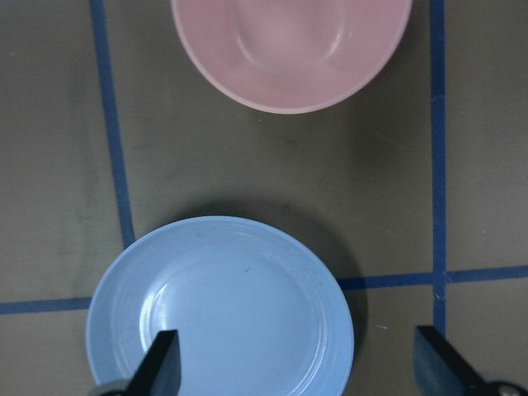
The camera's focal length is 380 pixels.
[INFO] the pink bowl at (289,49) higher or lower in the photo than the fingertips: higher
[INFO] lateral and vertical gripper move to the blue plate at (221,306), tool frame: left by 5 cm; down by 4 cm
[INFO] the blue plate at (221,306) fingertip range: 15 cm
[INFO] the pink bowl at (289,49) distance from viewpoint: 27 cm
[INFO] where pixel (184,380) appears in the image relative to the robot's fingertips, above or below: below
